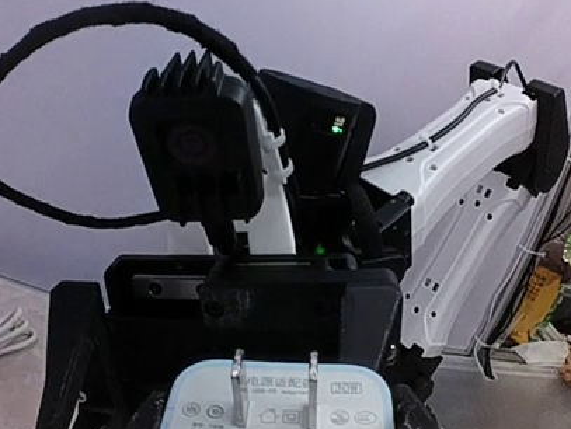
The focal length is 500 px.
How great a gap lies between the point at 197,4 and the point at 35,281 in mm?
471

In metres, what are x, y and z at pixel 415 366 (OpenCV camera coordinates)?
(0.127, 0.150, 0.461)

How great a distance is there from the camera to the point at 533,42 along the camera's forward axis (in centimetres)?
60.7

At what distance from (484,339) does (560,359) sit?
20.6 centimetres

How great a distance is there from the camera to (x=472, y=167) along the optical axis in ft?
1.15

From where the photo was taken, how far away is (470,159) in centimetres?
34.5

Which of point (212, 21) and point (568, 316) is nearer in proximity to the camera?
point (212, 21)

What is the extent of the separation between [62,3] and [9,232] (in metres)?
0.34

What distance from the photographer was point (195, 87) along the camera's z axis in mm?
134

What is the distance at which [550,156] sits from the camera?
1.324 ft

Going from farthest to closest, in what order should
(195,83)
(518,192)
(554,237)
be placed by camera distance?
1. (554,237)
2. (518,192)
3. (195,83)

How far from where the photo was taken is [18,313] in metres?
0.49

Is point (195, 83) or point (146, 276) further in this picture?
point (146, 276)

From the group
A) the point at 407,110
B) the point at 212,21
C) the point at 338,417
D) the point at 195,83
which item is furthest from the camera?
the point at 407,110

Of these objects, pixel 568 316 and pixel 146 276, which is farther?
pixel 568 316

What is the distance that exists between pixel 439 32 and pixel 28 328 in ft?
2.08

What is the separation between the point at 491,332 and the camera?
765 millimetres

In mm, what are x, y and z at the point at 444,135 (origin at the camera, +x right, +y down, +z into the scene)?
(118, -57, 352)

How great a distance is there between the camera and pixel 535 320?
0.83 m

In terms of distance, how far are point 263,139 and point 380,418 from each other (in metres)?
0.11

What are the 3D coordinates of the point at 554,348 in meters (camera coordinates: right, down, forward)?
(0.526, 0.272, 0.855)

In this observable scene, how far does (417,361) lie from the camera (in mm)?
460

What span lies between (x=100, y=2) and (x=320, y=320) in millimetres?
541
